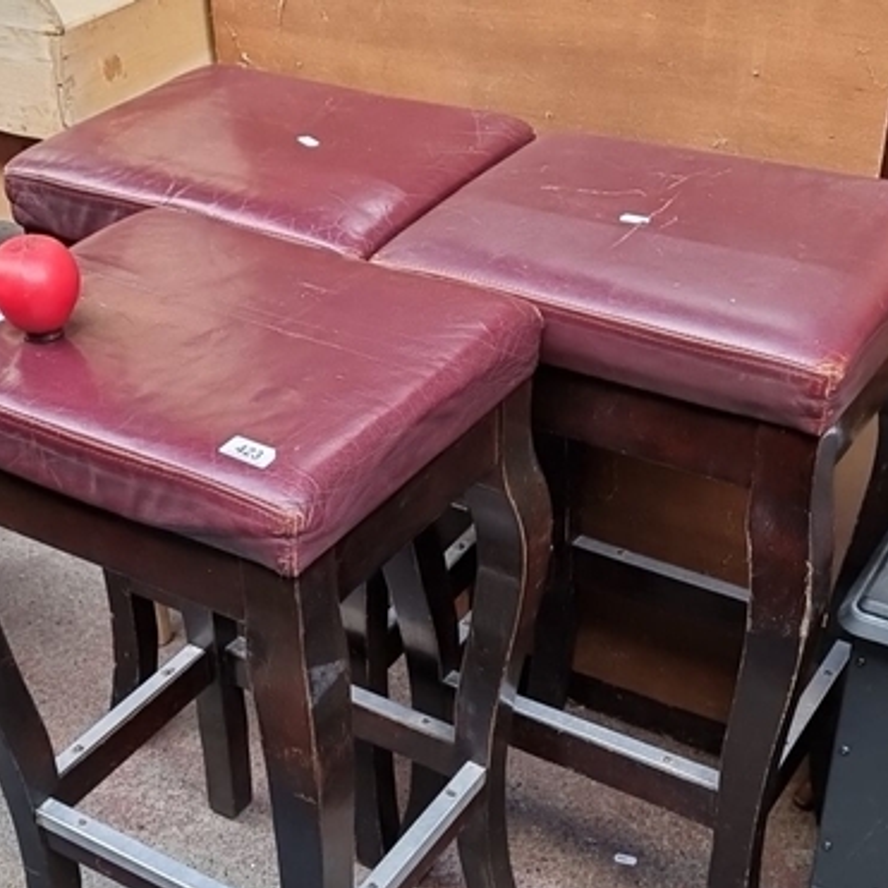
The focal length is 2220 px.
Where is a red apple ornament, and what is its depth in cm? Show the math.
Pixel: (34, 283)
Endpoints: (10, 238), (58, 336)
Apparent size = √((58 - 10)² + (336 - 238)²) = 109 px
Real size ≈ 8.7 cm
Depth = focal length × real size / apparent size = 2220 × 8.7 / 109 = 177.2 cm
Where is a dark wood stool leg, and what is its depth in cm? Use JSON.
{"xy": [312, 836], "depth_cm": 185.7}
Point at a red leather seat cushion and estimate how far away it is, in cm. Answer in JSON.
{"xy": [219, 384], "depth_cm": 176.7}
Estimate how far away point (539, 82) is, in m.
2.362
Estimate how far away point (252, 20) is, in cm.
253.4
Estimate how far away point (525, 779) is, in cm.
261.0
